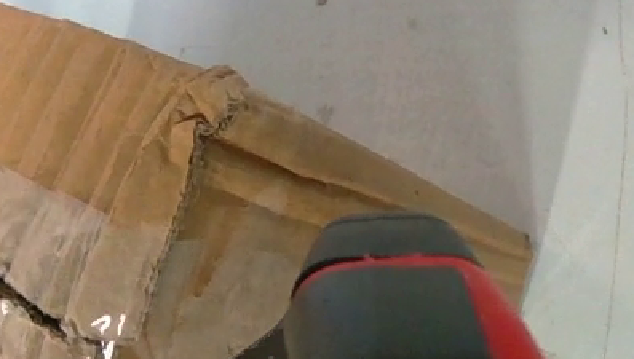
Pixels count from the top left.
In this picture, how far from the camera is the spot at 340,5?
approx. 0.42 meters
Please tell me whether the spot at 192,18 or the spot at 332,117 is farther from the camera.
the spot at 192,18
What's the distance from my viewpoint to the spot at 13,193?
approx. 0.18 meters
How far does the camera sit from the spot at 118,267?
approx. 0.16 meters
